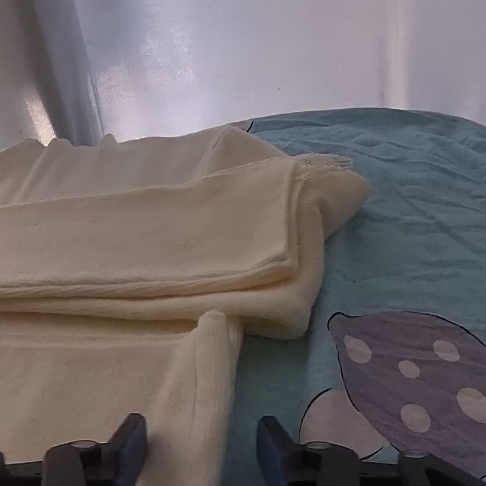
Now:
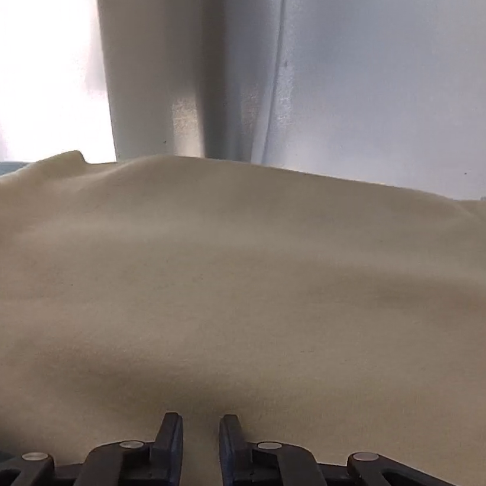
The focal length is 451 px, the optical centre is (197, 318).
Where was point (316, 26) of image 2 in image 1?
[110, 4]
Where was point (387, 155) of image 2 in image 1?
[200, 93]
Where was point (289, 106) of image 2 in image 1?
[108, 75]
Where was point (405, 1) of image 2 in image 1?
out of view
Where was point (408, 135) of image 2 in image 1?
[213, 70]
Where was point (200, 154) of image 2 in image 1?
[51, 132]
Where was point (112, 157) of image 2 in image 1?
out of view
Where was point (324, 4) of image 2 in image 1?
out of view
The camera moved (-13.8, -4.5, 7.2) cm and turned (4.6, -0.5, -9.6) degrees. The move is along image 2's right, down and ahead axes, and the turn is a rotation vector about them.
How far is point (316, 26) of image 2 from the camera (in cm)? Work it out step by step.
Match in image 1: (110, 4)
Lens distortion: too large to triangulate
Estimated depth ≈ 32.3 cm
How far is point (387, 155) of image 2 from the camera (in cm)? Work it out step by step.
Match in image 1: (200, 93)
Lens distortion: too large to triangulate
Estimated depth ≈ 38.2 cm
